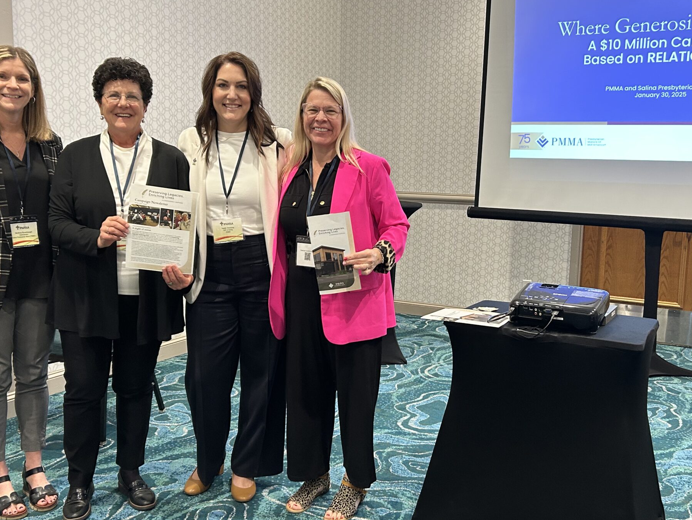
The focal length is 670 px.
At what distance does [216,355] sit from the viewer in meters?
2.29

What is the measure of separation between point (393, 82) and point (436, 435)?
10.8 feet

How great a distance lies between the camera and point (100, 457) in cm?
277

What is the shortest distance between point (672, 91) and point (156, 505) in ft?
10.2

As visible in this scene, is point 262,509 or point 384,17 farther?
point 384,17

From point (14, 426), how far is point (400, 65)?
3.79 meters

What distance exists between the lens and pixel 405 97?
5.39 meters

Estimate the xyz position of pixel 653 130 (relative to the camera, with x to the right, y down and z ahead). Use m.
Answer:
(1.63, -0.69, 3.47)

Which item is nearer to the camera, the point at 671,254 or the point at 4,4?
the point at 4,4

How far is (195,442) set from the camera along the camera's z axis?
9.54ft

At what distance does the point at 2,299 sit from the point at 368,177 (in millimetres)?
1252

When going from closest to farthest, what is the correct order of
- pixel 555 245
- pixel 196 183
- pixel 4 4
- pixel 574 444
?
pixel 574 444
pixel 196 183
pixel 4 4
pixel 555 245

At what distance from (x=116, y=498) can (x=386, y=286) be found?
1225mm

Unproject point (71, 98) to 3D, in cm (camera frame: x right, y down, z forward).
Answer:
(-139, -82, 349)

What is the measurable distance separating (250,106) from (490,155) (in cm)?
211

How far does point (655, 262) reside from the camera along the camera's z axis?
365 centimetres

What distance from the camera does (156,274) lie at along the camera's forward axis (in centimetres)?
220

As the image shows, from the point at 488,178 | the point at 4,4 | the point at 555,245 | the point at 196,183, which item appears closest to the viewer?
the point at 196,183

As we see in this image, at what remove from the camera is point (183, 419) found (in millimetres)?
3201

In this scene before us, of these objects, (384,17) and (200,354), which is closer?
(200,354)

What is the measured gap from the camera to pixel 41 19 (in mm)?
3313

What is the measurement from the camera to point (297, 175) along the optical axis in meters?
2.22

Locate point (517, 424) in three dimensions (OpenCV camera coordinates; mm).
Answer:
(502, 480, 1929)
